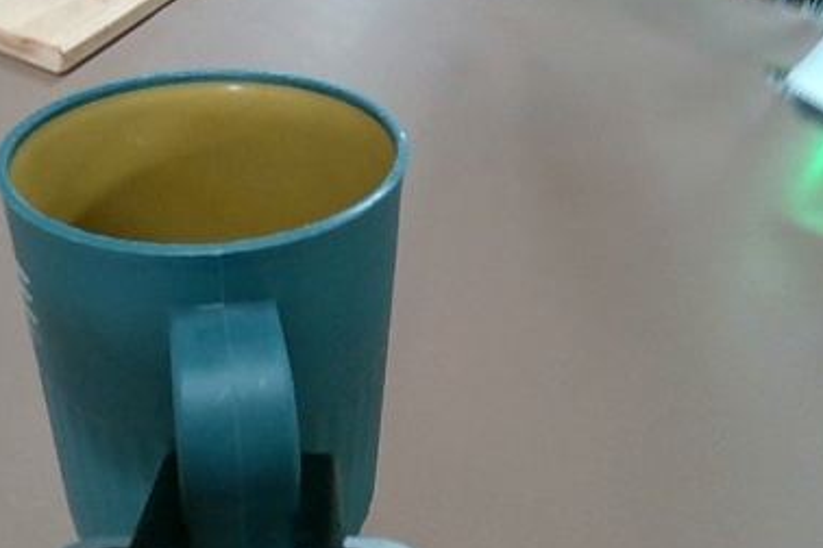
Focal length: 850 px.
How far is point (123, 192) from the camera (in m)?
0.193
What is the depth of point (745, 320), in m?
0.520
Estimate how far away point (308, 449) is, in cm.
16.1
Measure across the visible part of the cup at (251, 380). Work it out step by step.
Physical span ≈ 6.7 cm
Opposite edges: (42, 380), (382, 380)
Apparent span = 382 - 42 = 340 px
